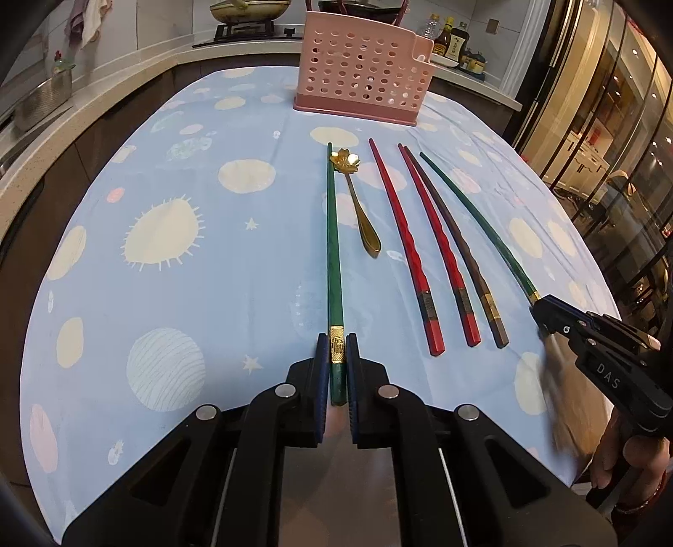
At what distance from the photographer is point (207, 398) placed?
10.3 cm

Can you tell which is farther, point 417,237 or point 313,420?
point 417,237

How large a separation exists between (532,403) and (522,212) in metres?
0.228

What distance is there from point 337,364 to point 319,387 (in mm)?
41

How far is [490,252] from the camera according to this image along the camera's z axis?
19.5 cm

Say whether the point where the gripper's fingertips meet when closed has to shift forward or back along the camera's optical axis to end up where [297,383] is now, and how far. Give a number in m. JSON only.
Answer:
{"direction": "back", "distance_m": 0.050}

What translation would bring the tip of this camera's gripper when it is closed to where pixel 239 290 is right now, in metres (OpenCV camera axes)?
(-0.055, -0.025, 0.009)

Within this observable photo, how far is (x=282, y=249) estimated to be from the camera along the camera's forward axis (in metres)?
0.160

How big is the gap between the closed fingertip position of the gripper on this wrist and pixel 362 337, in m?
0.015

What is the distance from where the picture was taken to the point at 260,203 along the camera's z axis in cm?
18.0

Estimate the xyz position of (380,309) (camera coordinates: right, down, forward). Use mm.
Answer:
(25, 21, 147)

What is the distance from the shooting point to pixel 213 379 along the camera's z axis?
0.109 meters

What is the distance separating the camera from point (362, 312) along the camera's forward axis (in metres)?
0.144

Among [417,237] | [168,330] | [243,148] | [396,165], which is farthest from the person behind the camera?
[396,165]

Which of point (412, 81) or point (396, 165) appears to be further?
point (412, 81)

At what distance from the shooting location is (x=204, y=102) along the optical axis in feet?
0.970

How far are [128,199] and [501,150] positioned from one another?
555 millimetres

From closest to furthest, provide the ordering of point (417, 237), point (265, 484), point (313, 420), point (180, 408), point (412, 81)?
point (265, 484), point (313, 420), point (180, 408), point (417, 237), point (412, 81)

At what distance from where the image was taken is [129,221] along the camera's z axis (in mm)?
151

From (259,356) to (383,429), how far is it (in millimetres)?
79

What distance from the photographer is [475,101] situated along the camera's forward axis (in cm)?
73.9

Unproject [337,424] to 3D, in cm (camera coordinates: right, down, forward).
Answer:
(0.0, 7.2, 10.8)

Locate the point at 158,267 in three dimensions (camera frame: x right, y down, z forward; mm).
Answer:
(-113, -4, 136)

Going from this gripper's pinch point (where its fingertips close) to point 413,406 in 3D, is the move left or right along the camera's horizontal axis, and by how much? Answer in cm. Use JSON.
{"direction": "right", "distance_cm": 2.2}

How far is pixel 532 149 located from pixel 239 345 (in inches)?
67.57

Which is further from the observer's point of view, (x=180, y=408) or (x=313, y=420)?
(x=180, y=408)

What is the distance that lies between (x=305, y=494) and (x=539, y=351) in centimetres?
18.4
